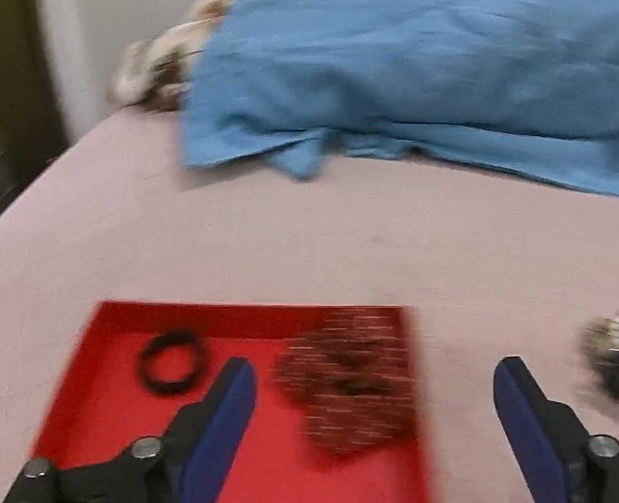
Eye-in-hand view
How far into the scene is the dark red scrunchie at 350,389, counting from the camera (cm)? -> I'd estimate 22.9 cm.
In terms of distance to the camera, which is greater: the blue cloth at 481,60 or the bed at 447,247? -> Probably the blue cloth.
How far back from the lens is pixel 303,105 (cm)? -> Roughly 51.7 cm.
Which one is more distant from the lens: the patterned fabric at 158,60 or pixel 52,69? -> Pixel 52,69 is more distant.
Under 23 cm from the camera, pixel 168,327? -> nope
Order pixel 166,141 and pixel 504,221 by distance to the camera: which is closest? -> It looks like pixel 504,221 is nearer.
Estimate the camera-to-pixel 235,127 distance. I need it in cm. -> 54.1 cm.
